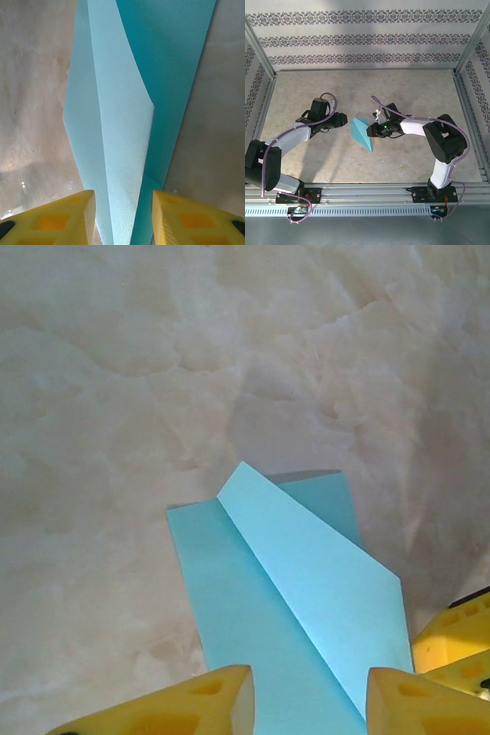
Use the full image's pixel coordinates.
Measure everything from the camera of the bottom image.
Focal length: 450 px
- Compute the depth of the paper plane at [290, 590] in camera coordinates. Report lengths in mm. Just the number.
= 201
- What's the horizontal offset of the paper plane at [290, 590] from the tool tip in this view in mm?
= 9 to the left
